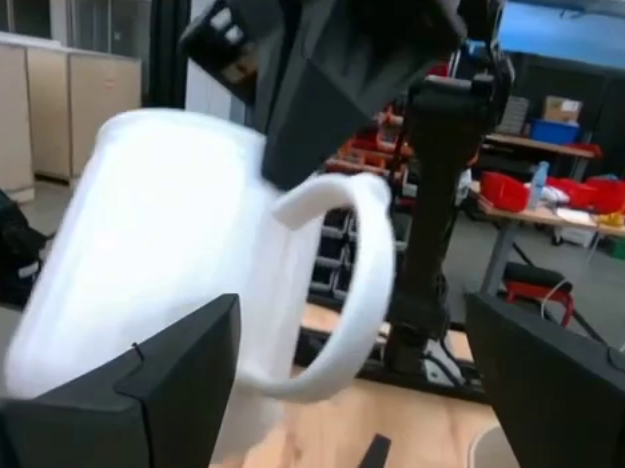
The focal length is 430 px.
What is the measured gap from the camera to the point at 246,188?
0.391ft

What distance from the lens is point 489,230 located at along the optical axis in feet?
14.049

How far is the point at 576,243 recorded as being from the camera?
4002 millimetres

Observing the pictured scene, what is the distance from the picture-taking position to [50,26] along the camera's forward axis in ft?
14.770

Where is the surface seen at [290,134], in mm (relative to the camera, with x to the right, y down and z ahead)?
(-6, -28, 122)

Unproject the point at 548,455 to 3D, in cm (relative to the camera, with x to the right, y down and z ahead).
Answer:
(4.1, 3.9, 7.5)

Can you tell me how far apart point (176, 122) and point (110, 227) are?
0.113ft

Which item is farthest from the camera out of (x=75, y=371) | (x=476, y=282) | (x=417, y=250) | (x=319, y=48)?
(x=476, y=282)

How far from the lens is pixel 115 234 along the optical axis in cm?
10.9

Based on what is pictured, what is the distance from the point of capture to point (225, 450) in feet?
0.349

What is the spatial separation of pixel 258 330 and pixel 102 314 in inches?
1.49

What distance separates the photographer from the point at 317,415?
52.4 cm

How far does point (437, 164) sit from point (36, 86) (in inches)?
150.69

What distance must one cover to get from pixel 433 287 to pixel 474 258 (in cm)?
321.3

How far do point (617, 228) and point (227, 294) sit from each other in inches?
94.72

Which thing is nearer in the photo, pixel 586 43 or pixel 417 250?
pixel 417 250

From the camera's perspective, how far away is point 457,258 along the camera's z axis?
3.469m

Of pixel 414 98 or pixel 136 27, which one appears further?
pixel 136 27

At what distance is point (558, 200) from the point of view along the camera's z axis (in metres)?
2.160

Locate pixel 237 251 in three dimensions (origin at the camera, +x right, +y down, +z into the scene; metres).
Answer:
(-0.020, 0.005, 0.114)

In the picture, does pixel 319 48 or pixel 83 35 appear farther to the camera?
pixel 83 35

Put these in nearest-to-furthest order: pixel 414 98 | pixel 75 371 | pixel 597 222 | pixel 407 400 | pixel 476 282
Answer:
1. pixel 75 371
2. pixel 414 98
3. pixel 407 400
4. pixel 597 222
5. pixel 476 282

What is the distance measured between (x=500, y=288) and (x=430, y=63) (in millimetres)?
2639
